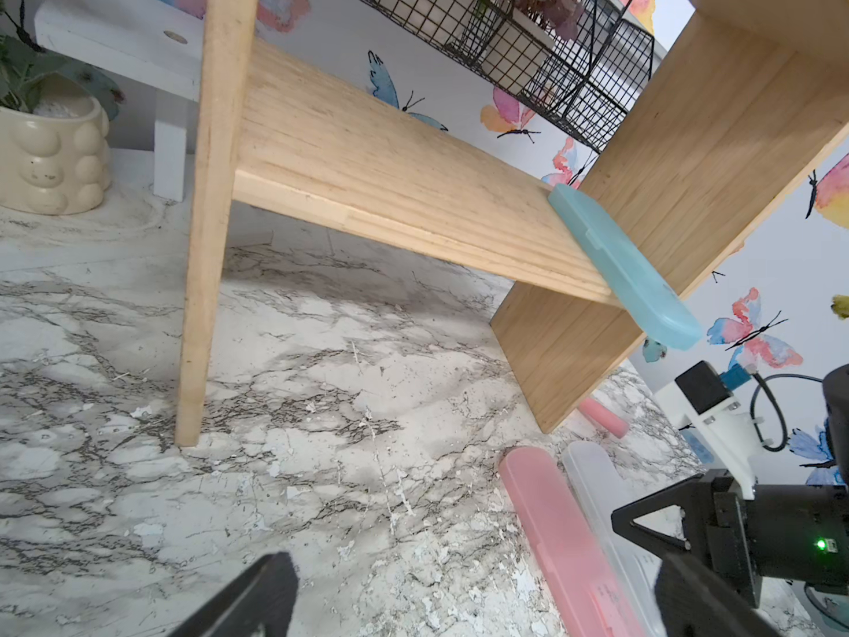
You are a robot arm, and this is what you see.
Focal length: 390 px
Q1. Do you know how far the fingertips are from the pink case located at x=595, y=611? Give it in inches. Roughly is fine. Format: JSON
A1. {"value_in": 13}

